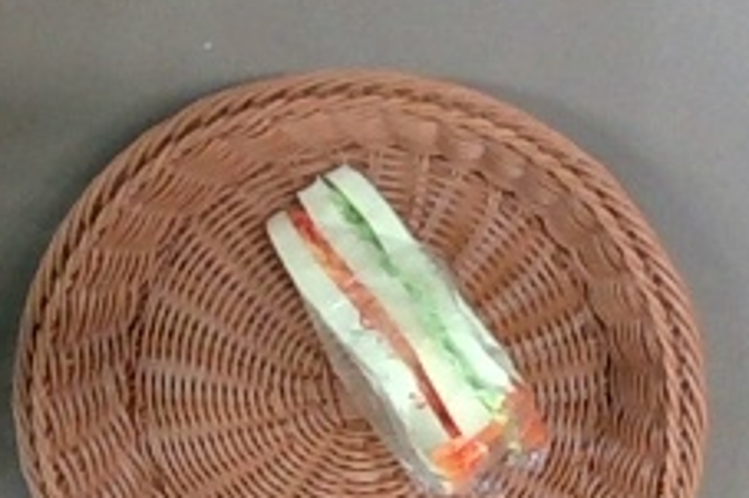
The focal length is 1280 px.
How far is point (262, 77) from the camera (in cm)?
57.5
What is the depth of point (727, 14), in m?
0.561
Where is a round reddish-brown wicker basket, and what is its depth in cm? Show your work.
Location: (166, 483)
Edge pixels: (14, 400), (707, 400)
Size in the image = 707 - 14 = 693 px
Real size: about 29.8 cm
Depth = focal length * real size / size in the image = 1280 * 29.8 / 693 = 55.0 cm
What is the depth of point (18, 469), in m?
0.616
